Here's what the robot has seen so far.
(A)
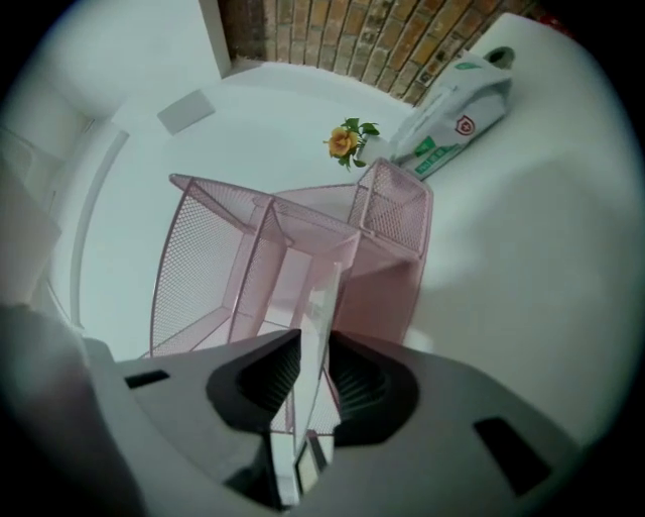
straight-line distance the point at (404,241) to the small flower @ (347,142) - 23 cm
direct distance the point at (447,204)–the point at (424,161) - 6 cm
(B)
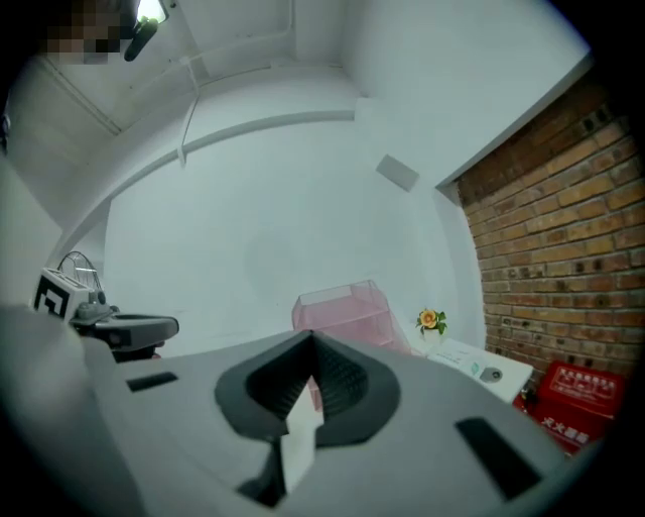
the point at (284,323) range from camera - 66 cm
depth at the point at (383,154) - 68 cm
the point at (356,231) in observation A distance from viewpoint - 13 cm
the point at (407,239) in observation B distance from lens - 74 cm
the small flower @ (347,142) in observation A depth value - 25 cm
